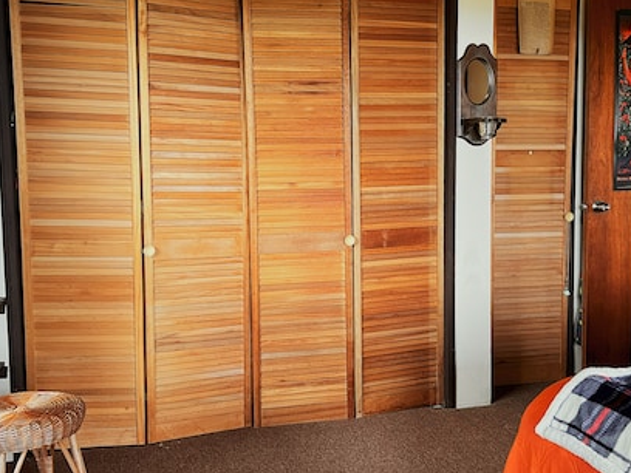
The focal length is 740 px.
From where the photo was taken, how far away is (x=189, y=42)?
9.63 ft

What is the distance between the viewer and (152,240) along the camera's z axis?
117 inches

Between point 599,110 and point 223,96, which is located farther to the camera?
point 599,110

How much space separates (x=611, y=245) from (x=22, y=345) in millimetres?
2752

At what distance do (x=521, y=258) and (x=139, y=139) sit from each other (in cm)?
192

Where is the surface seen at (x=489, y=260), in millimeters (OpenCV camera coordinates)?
(787, 109, 3314)

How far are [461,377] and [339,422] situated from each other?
1.95 ft

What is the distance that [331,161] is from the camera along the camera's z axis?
3128mm

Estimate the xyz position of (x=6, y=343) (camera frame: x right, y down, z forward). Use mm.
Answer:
(-1148, 401, 2881)

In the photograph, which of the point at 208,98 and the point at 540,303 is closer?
the point at 208,98

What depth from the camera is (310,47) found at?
3069mm

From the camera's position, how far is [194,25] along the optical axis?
9.65 feet

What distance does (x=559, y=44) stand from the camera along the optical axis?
360cm

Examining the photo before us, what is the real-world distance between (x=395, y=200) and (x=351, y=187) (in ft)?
0.67

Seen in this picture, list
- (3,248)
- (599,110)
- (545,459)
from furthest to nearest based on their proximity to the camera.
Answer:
(599,110) > (3,248) > (545,459)

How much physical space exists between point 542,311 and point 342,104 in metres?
1.52

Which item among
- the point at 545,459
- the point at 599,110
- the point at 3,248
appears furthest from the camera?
the point at 599,110

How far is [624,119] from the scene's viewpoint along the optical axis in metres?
3.66

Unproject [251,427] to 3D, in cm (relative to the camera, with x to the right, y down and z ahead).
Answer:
(-27, 81, 317)

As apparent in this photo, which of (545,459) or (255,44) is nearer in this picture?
(545,459)

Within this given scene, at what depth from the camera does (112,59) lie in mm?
2858

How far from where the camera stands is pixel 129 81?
2.88m

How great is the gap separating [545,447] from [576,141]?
2.46 metres
